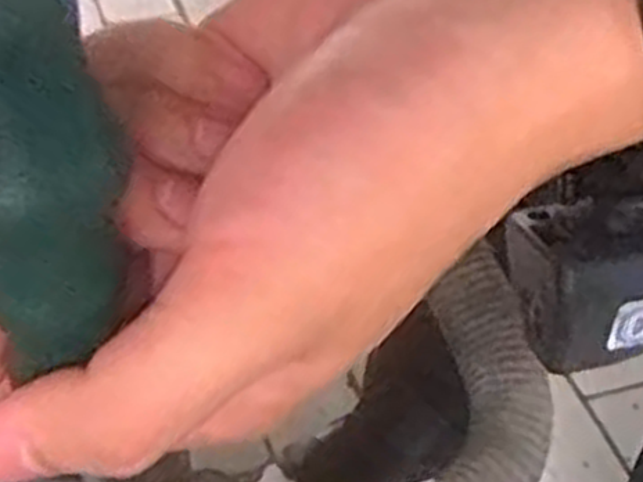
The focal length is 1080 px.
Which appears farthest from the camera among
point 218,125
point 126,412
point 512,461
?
point 512,461

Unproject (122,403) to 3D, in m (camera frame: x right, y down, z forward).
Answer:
(-0.033, 0.027, 0.179)

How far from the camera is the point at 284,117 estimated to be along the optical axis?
0.625 feet

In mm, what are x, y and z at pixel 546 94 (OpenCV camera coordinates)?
(39, -25, 191)

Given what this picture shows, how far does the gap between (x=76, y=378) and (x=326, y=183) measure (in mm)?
54

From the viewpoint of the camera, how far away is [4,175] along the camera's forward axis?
0.532 ft

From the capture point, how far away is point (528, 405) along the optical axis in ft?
0.946

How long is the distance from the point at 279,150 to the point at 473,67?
0.119 feet

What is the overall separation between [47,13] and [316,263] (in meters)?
0.058

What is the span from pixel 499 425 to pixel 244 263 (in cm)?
12.9

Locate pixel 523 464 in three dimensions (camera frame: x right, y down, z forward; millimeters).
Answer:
(53, 59, 282)

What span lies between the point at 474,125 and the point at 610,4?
0.103ft

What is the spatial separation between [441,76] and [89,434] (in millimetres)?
85

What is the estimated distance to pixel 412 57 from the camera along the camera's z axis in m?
0.192

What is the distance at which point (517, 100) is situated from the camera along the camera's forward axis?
0.623 feet

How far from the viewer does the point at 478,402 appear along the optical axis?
294 millimetres

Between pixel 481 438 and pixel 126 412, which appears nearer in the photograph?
pixel 126 412

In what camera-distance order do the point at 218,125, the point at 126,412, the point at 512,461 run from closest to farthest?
the point at 126,412 → the point at 218,125 → the point at 512,461

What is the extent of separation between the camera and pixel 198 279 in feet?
0.598

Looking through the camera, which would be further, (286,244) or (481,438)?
(481,438)

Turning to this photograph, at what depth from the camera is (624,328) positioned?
21.9 cm

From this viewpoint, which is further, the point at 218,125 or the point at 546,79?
the point at 218,125

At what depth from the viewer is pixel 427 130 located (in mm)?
187
